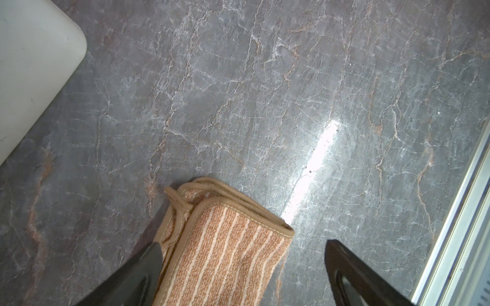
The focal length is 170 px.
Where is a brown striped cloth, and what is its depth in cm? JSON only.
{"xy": [223, 240], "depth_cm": 17.8}
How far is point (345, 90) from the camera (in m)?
0.218
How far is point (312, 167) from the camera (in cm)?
21.1
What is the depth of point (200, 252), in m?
0.172
